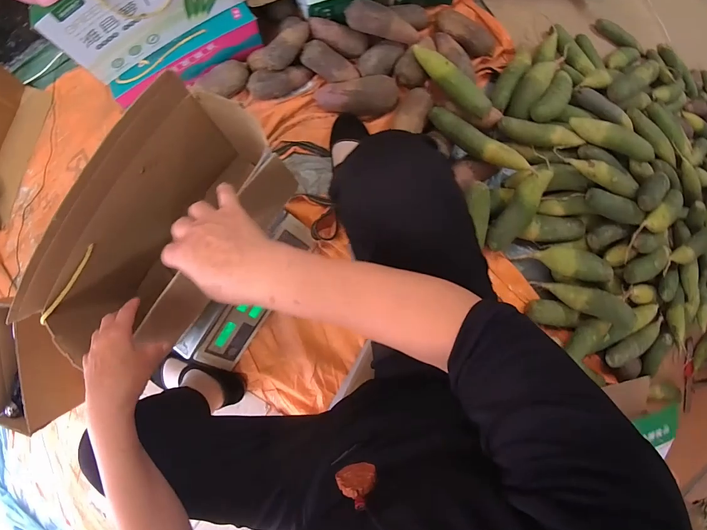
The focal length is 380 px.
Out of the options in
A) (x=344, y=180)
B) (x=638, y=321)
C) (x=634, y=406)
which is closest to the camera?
(x=344, y=180)

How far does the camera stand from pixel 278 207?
0.487 m

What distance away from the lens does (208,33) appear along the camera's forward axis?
63.7 centimetres

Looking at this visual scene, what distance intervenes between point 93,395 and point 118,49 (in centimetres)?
65.2

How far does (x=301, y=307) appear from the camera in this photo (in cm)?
29.2

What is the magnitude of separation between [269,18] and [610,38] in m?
0.929

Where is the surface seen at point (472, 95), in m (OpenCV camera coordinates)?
(0.233, -0.329, 0.668)

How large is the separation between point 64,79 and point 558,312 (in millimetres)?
1390

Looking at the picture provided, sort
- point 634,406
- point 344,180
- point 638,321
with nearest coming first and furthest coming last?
point 344,180 < point 638,321 < point 634,406

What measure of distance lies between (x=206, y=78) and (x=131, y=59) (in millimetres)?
176

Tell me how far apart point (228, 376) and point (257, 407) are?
0.332ft

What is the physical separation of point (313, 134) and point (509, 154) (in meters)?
0.398

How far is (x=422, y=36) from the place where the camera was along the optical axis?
74.8 cm

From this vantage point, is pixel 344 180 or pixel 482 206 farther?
pixel 482 206

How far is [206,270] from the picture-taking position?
30.1 centimetres

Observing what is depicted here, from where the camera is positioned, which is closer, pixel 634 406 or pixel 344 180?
pixel 344 180

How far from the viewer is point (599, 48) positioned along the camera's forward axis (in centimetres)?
76.9

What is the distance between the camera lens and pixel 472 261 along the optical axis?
1.268ft

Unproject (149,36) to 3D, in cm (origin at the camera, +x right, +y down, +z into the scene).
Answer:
(-40.0, -46.1, 58.3)

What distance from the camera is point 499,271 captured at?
782 mm

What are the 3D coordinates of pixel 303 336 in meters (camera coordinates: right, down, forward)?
(-0.101, 0.144, 0.760)

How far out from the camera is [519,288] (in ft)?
2.554
